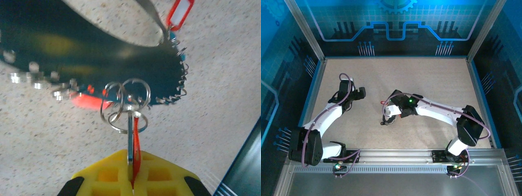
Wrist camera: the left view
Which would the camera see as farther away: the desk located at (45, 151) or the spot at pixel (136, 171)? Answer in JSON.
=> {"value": "desk located at (45, 151)"}
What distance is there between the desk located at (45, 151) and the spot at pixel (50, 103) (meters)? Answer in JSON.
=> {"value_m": 0.060}
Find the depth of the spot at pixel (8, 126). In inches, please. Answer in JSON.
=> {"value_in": 5.8}
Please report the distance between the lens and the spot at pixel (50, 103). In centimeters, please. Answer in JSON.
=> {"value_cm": 15.9}
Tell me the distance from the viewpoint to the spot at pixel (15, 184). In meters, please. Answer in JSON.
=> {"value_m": 0.176}
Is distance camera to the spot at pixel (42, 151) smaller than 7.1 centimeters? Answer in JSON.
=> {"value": false}
